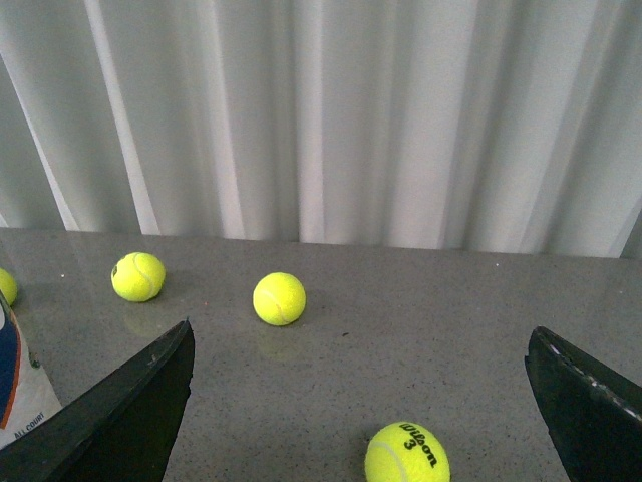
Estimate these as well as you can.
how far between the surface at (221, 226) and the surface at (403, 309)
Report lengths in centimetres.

38.2 centimetres

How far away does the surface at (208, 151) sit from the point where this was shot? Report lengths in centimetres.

68.4 centimetres

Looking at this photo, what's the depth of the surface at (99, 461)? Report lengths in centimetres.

6.5 centimetres

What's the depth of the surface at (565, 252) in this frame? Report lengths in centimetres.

73.1 centimetres

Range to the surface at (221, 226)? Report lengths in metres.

0.754 metres

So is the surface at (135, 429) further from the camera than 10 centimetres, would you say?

nope

